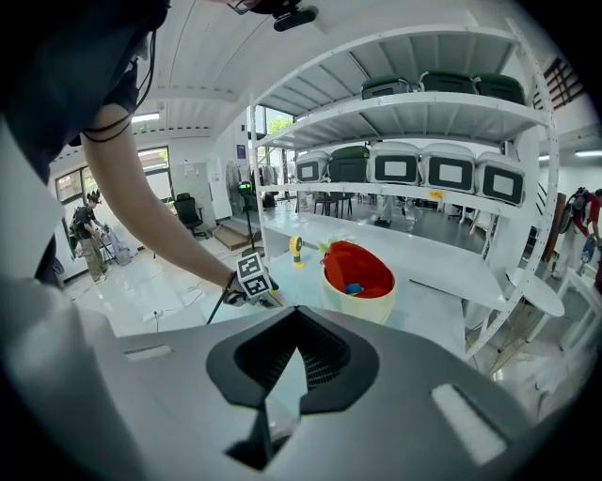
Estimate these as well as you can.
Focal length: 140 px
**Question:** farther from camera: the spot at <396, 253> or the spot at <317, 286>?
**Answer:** The spot at <396, 253>

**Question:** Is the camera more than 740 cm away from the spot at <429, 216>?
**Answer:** Nope

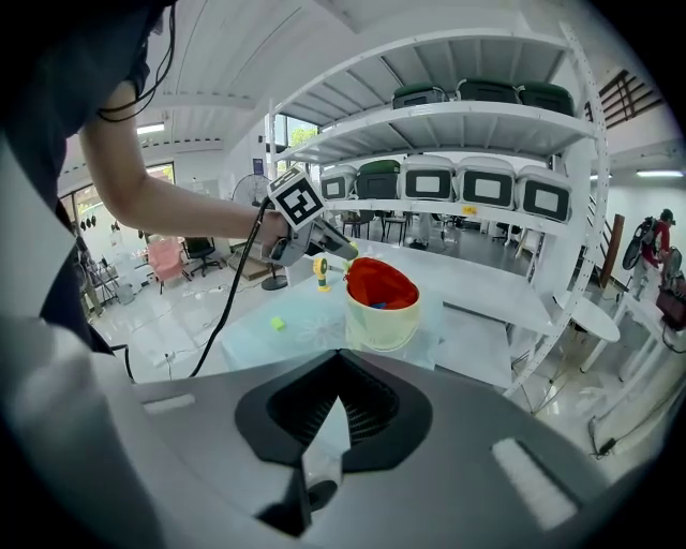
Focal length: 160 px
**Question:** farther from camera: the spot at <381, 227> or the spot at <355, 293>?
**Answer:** The spot at <381, 227>

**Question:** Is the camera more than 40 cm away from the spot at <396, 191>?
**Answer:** Yep

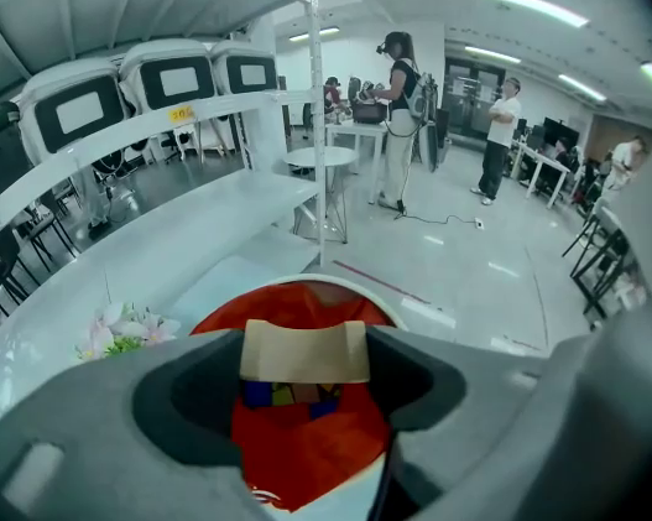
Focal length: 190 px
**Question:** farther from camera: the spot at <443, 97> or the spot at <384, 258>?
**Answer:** The spot at <443, 97>

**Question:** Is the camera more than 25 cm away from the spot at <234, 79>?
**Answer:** Yep

